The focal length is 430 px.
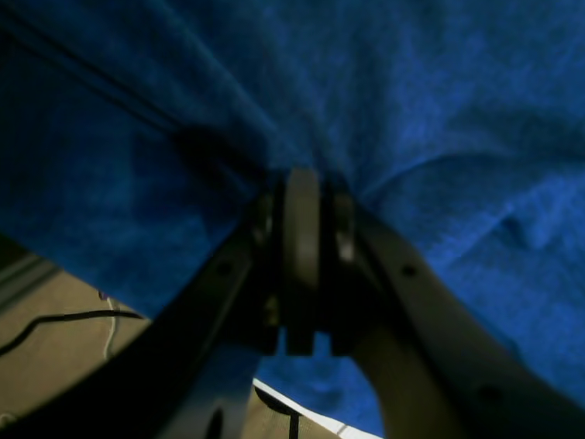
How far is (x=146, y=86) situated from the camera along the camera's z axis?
0.146 m

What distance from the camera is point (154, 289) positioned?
0.509 ft

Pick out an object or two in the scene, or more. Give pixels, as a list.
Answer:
- black cord (25, 333)

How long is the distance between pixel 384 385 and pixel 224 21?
122mm

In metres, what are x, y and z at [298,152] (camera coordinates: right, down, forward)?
(0.002, -0.022, 0.145)

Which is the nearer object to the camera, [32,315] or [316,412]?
[316,412]

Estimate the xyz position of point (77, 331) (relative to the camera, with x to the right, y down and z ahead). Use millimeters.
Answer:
(-519, 273, 1044)

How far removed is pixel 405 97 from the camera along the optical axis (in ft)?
0.477

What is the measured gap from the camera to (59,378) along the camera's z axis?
108.3 cm

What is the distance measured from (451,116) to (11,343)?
123.0cm

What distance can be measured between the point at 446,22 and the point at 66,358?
1183 mm

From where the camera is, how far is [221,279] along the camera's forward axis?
0.080 metres

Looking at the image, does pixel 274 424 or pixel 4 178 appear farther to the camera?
pixel 274 424

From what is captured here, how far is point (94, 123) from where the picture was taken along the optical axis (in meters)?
0.153

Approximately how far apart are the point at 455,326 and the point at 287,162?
0.091 meters

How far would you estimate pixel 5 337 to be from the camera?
1057mm

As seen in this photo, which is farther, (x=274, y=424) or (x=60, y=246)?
(x=274, y=424)

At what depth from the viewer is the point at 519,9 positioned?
0.138m
